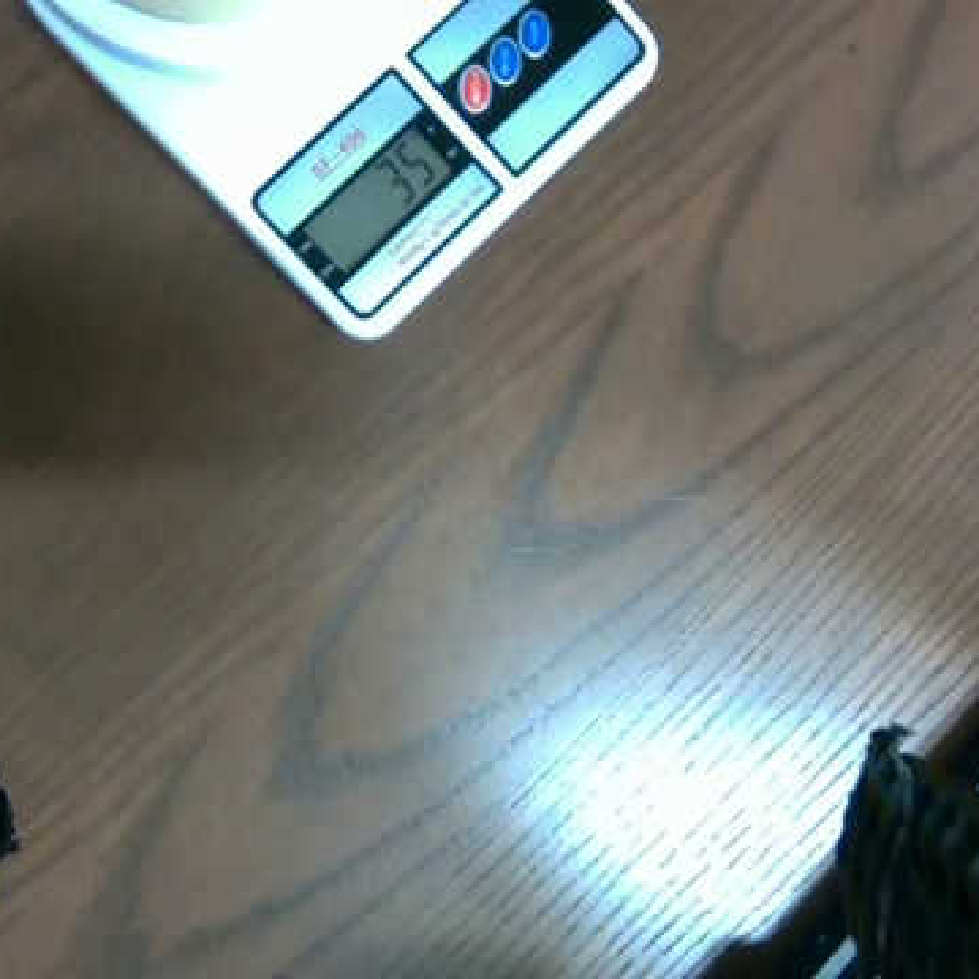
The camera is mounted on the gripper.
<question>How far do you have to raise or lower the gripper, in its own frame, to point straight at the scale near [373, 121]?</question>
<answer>up: 54 millimetres</answer>
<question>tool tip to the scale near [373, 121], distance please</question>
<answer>257 millimetres</answer>
